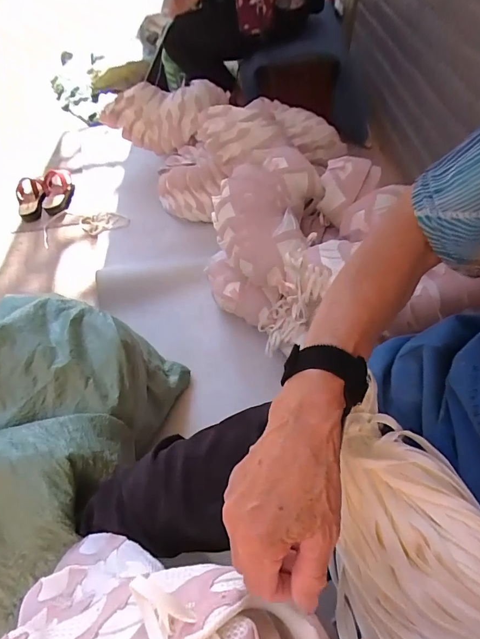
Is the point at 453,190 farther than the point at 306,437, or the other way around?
the point at 453,190

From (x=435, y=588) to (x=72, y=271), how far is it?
120.5 centimetres

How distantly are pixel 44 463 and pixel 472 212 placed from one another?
53.3cm

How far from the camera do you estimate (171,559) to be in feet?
1.366

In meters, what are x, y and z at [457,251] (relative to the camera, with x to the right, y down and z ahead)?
(0.167, -0.053, 0.302)

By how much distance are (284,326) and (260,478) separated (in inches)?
23.14

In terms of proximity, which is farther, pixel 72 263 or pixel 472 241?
pixel 72 263

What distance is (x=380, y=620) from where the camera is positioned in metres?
0.295

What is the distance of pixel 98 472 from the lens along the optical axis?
0.538 m

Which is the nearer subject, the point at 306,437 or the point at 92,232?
the point at 306,437

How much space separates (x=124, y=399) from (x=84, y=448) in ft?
0.348

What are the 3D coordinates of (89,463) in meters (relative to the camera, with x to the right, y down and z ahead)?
(-0.202, 0.194, 0.521)

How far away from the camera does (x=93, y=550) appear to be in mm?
445

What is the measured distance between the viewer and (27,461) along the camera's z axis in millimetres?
486

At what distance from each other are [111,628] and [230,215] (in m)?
0.705

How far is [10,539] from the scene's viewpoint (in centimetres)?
47.1

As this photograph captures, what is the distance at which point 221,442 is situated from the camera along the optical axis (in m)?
0.406

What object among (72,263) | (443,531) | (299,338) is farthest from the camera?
(72,263)

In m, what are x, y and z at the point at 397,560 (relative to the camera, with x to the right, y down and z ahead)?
(0.115, 0.176, 0.285)

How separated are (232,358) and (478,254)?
2.071 feet

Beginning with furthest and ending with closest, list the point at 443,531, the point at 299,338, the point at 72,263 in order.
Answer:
the point at 72,263 > the point at 299,338 > the point at 443,531

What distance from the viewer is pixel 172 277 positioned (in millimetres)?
1082

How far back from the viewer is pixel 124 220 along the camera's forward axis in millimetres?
1334
